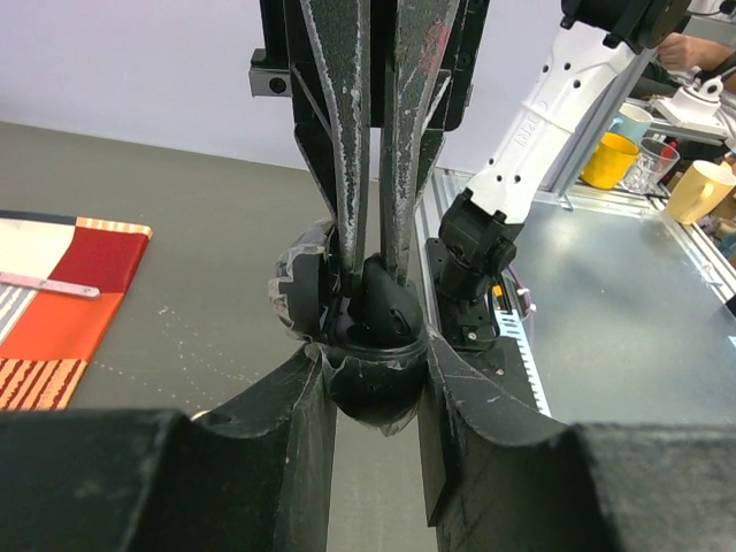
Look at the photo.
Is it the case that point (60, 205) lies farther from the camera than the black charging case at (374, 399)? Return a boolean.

true

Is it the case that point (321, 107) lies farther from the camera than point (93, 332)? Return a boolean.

false

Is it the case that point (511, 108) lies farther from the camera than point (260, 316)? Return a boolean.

true

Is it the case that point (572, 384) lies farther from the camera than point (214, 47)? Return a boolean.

false

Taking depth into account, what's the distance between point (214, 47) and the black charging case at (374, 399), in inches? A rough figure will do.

28

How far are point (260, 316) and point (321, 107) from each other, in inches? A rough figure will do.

16

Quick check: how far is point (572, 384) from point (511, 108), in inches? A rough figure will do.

19

